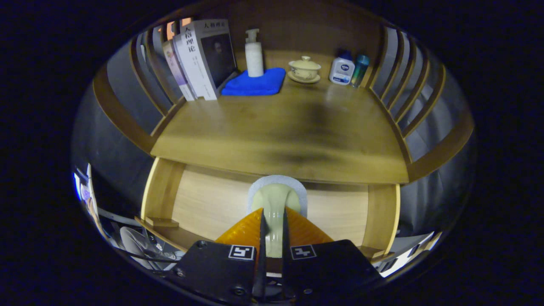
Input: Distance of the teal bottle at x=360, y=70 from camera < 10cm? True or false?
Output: False.
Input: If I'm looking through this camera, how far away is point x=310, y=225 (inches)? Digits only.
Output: 3.7
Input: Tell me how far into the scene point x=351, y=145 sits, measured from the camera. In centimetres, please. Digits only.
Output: 20.6
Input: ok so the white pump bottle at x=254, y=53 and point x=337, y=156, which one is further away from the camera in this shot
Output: white pump bottle at x=254, y=53
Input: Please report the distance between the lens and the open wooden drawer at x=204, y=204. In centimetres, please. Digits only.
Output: 26.4
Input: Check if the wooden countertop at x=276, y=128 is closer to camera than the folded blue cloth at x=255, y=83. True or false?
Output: True.
